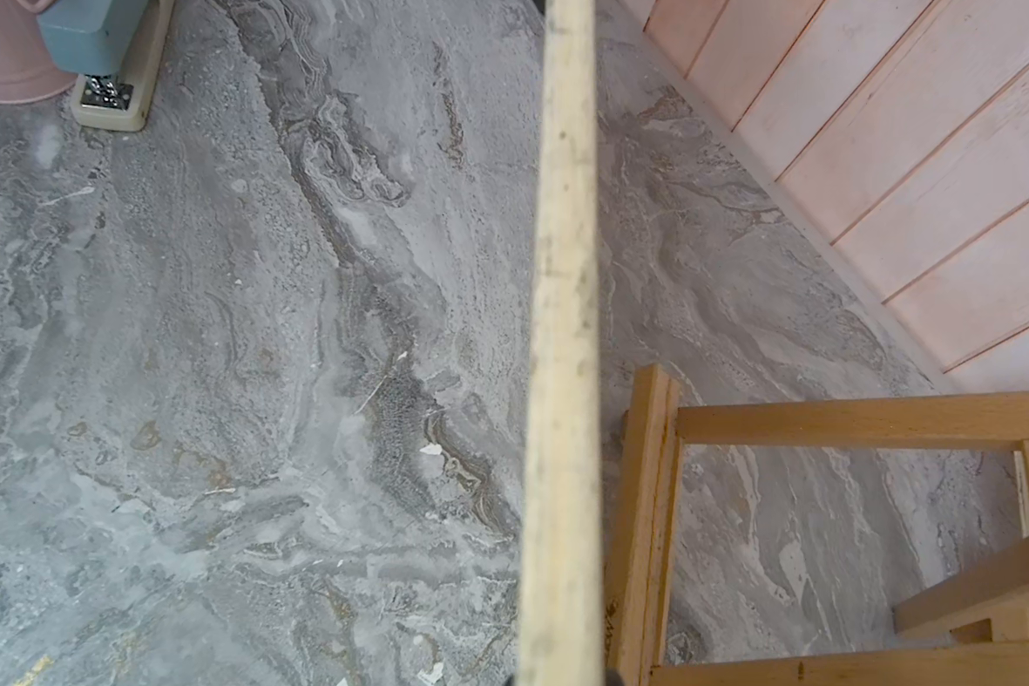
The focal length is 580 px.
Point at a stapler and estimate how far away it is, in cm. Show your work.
Pixel: (107, 19)
Endpoints: (50, 6), (167, 32)
Size in the image = sqrt((167 - 50)^2 + (32 - 6)^2) = 120 px
Actual size: about 7.9 cm
Depth = focal length * actual size / size in the image = 580 * 7.9 / 120 = 38.2 cm
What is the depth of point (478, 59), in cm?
50.6
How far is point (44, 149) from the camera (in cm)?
37.6
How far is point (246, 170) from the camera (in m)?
0.408
